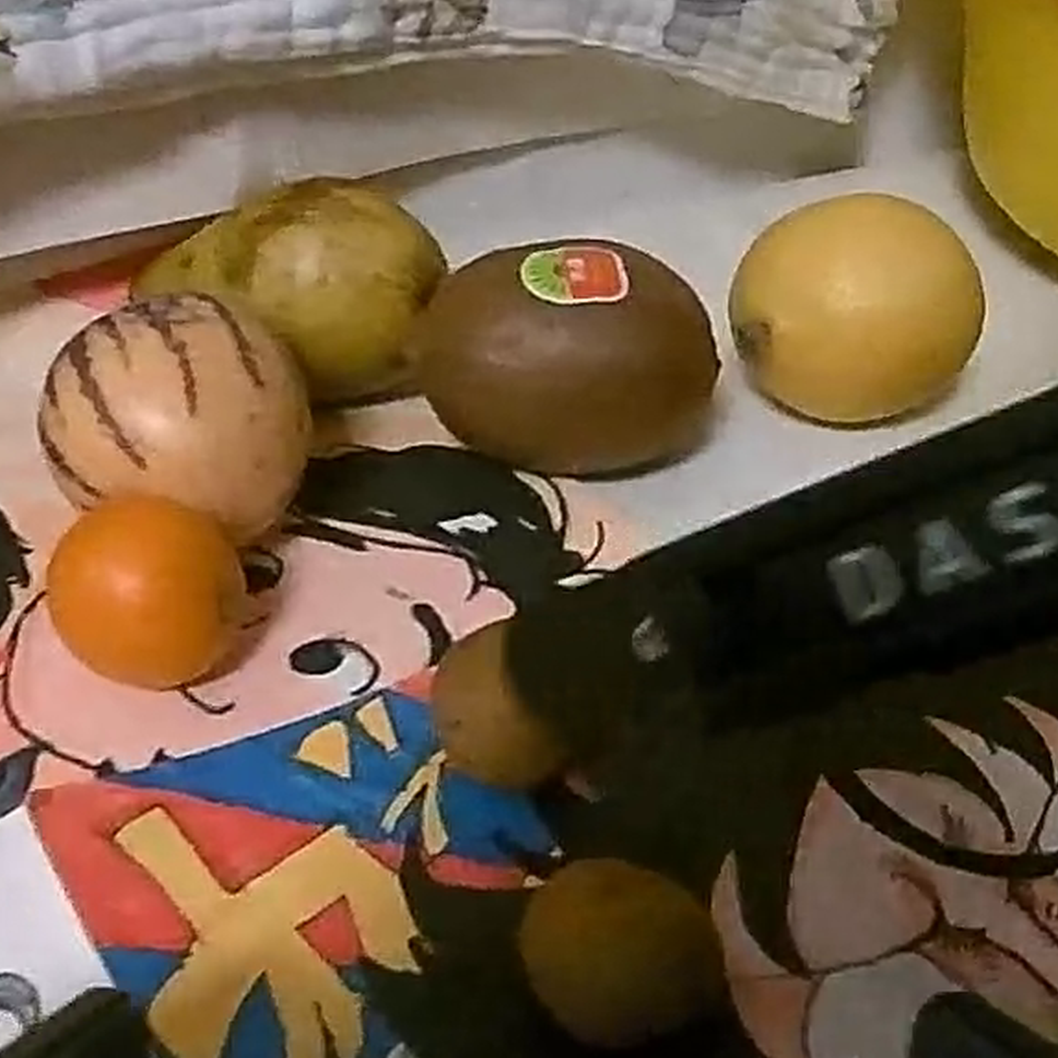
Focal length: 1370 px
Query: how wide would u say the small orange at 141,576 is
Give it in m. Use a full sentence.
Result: The real width of the small orange at 141,576 is roughly 0.036 m.
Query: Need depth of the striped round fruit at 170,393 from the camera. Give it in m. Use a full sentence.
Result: In this image, the depth of the striped round fruit at 170,393 is roughly 0.241 m.
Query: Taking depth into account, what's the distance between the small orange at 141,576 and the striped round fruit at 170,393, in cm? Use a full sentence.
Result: Going straight from the small orange at 141,576 to the striped round fruit at 170,393 covers 3.7 cm.
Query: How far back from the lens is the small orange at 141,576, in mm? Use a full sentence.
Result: The depth of the small orange at 141,576 is 228 mm.
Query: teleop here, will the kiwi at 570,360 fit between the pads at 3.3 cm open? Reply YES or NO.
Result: NO
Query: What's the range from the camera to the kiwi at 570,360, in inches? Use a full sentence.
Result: In camera coordinates, the kiwi at 570,360 has a depth of 10.5 in.
